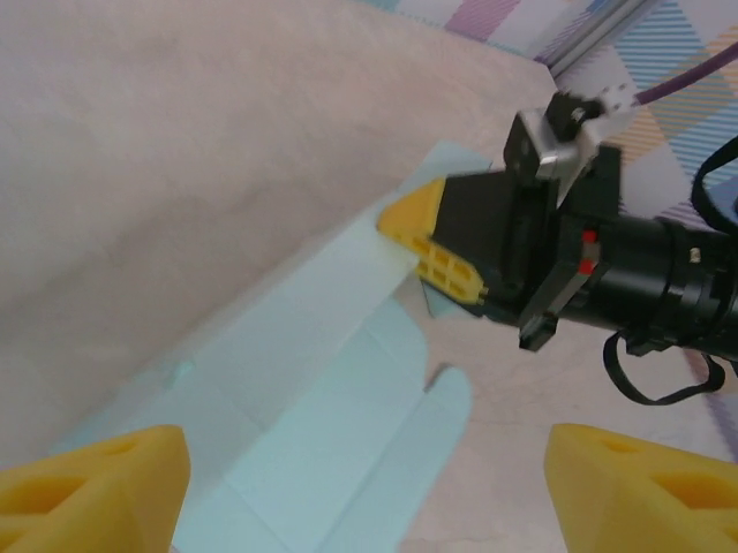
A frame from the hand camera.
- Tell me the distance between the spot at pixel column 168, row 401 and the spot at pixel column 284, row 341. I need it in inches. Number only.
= 1.9
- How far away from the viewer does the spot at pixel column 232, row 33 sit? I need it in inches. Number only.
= 15.1
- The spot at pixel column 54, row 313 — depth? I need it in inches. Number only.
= 9.4
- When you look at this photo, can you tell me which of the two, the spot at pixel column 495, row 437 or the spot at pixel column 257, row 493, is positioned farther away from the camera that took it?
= spot at pixel column 495, row 437
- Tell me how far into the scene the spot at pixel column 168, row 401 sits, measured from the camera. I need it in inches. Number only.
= 6.3
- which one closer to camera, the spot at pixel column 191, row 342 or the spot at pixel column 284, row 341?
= spot at pixel column 284, row 341
